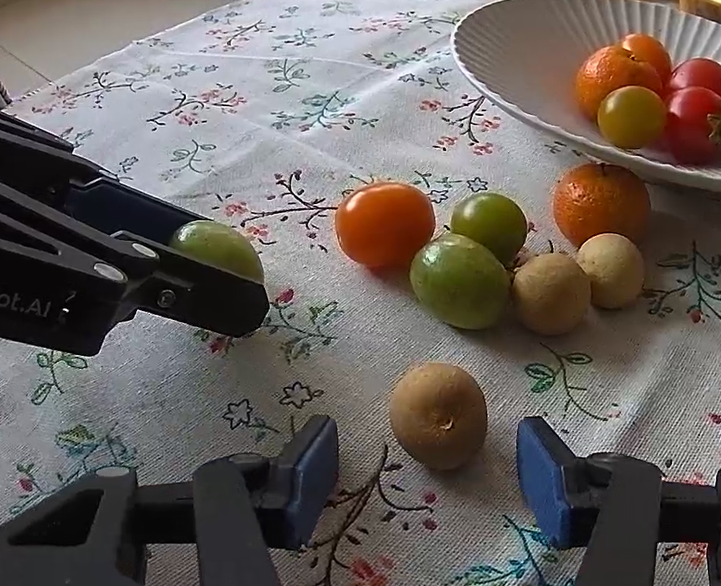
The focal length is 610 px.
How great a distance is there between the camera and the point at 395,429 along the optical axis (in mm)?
155

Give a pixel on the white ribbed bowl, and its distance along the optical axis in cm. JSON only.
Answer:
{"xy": [511, 31], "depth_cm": 29.5}

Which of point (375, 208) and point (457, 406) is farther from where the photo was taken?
point (375, 208)

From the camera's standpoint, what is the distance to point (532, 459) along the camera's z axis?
11.5cm

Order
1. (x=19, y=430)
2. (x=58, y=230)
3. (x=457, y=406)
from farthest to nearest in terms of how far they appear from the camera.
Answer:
(x=19, y=430) > (x=457, y=406) > (x=58, y=230)

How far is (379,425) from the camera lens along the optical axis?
170 mm

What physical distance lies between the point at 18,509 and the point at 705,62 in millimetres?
344

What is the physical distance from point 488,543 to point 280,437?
0.210ft

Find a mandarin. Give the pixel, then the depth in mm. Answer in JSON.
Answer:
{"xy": [603, 205], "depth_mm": 201}

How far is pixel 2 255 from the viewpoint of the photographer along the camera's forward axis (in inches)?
3.90

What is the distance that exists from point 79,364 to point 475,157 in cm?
18.9

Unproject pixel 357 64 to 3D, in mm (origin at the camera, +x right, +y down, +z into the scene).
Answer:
(-4, -134, 341)

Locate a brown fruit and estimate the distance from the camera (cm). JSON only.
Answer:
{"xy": [438, 415], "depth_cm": 14.8}

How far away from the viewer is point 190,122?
0.999 feet

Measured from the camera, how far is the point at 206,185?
0.260 meters

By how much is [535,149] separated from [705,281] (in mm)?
102

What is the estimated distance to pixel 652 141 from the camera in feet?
0.766

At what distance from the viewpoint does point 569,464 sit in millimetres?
96

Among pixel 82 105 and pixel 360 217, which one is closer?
pixel 360 217

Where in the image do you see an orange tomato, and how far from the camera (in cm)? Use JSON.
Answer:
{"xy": [386, 224], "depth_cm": 20.4}

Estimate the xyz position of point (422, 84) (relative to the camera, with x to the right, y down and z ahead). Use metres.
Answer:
(0.032, -0.112, 0.312)

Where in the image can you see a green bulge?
[215, 248]
